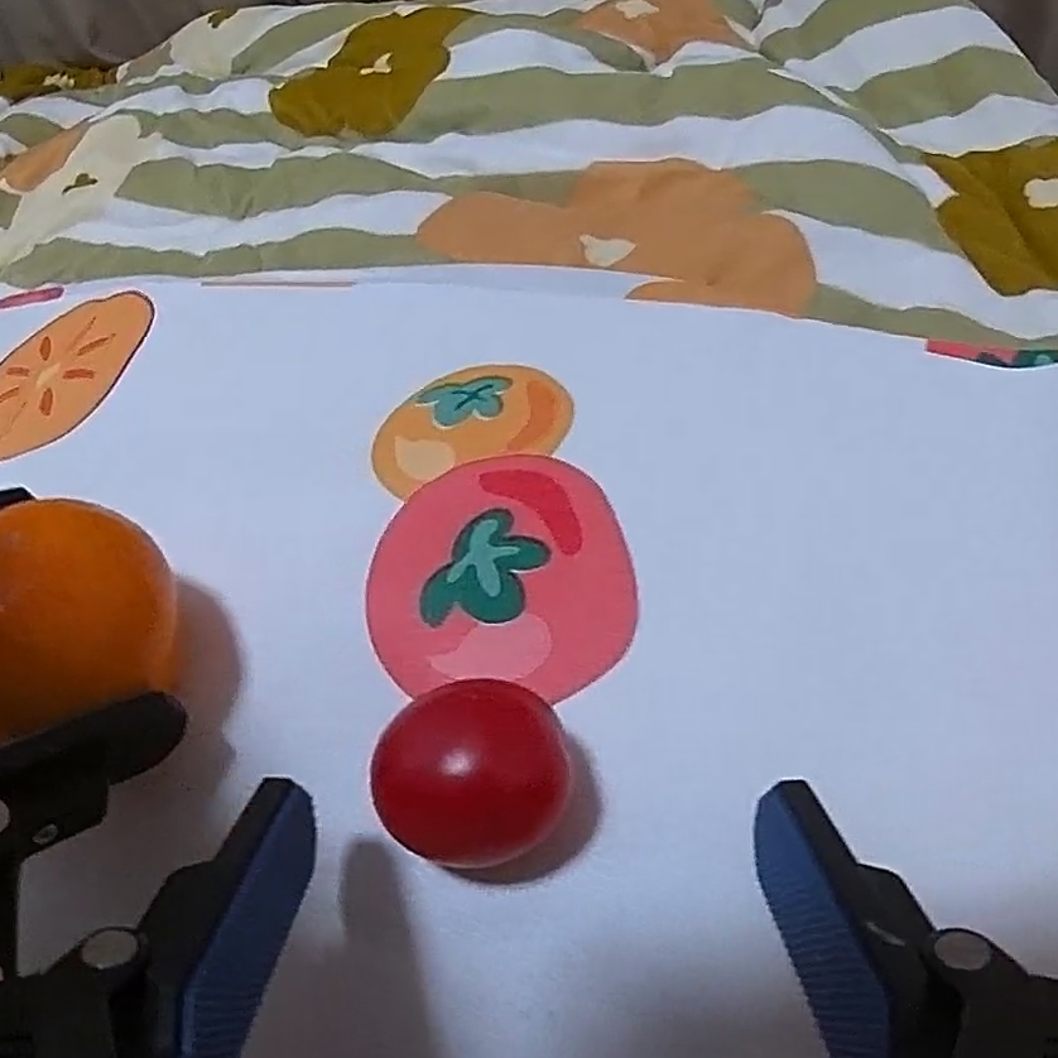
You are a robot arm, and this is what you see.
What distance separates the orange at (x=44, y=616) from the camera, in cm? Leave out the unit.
12.2
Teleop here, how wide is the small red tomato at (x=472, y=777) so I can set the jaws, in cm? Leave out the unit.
3.2
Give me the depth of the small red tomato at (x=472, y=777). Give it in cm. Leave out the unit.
11.6
